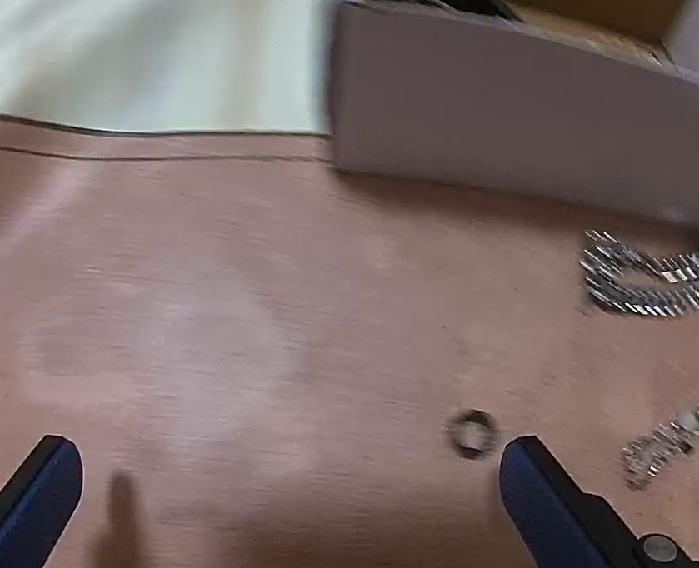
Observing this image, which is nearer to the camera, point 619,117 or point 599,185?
point 619,117

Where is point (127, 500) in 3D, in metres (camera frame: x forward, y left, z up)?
(0.122, 0.060, -0.060)

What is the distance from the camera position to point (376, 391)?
0.141 m

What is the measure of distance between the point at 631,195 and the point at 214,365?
14.9 cm

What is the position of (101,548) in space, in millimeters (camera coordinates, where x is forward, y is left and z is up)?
(116, 67, -74)

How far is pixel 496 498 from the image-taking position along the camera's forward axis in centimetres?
13.2

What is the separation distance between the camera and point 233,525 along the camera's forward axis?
12.3 cm

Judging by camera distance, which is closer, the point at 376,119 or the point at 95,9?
the point at 376,119

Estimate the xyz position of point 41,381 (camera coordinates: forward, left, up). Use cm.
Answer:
(13.1, 9.1, -2.9)

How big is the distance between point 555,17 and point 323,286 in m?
0.180

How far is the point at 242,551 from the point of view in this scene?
0.397 ft

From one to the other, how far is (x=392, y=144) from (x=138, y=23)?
11.4cm

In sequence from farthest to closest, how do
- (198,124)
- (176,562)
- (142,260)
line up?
(198,124), (142,260), (176,562)

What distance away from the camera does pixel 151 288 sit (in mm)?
145

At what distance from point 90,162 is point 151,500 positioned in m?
0.115

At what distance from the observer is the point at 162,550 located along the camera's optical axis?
0.388ft

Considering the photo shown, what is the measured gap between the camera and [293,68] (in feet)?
0.599

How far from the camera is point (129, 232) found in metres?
0.152

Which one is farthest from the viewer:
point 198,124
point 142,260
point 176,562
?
point 198,124

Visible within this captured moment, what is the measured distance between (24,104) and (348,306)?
0.441ft

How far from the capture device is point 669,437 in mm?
142

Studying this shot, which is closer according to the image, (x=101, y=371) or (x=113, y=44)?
(x=101, y=371)

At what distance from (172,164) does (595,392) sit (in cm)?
15.7
